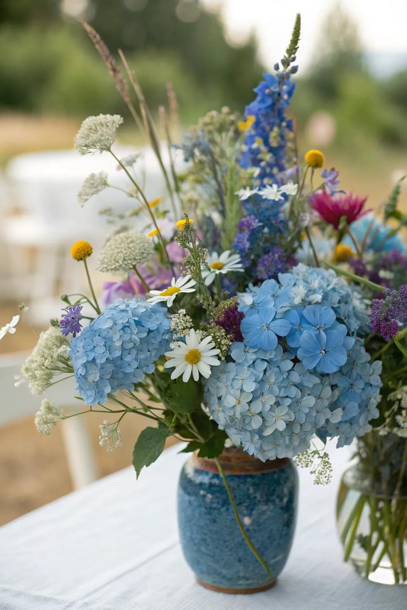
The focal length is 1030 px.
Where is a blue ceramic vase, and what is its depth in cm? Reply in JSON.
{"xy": [221, 524], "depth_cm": 125.2}
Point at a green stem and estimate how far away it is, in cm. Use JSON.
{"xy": [240, 521], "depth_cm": 122.6}
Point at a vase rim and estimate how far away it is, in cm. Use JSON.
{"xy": [238, 463], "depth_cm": 125.3}
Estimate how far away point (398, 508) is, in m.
1.332
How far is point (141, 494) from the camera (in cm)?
158.8
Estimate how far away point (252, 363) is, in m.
1.134
